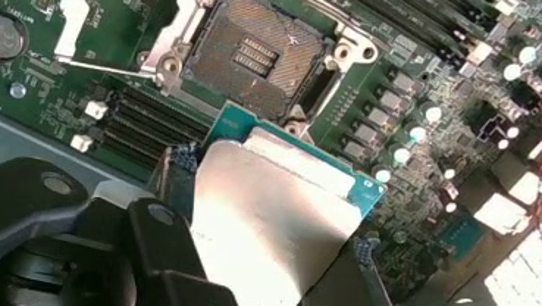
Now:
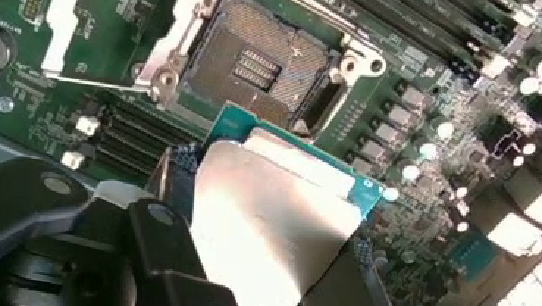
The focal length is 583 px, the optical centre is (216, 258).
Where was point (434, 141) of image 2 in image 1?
[423, 126]
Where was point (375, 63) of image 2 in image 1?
[367, 51]
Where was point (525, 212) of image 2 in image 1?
[509, 193]
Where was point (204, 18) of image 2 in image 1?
[207, 8]
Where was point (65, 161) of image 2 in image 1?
[74, 144]
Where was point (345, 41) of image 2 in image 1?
[339, 30]
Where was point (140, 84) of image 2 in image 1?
[145, 70]
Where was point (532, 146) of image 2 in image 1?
[516, 129]
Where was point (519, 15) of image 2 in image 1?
[500, 4]
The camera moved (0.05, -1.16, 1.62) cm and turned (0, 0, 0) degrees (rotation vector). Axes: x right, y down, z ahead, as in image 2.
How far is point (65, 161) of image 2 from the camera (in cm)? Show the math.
In image 1: (74, 144)
Lens distortion: small
With the camera's turn undone = (74, 144) rotated by (0, 0, 0) degrees = (74, 144)
Shift in y = 144 - 161 = -17 px
Pixels from centre = 144 - 258 = -114 px
Depth = (focal length * move down - pixels from centre * move ahead) / shift = (583 * (-1.16) - (-114) * 1.62) / (-17) = (-676.28 - (-184.68)) / (-17) = -491.6 / (-17) = 28.9 cm
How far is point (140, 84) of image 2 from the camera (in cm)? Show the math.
In image 1: (145, 70)
Lens distortion: small
With the camera's turn undone = (145, 70) rotated by (0, 0, 0) degrees = (145, 70)
Shift in y = 70 - 84 = -14 px
Pixels from centre = 70 - 258 = -188 px
Depth = (focal length * move down - pixels from centre * move ahead) / shift = (583 * (-1.16) - (-188) * 1.62) / (-14) = (-676.28 - (-304.56)) / (-14) = -371.72 / (-14) = 26.6 cm
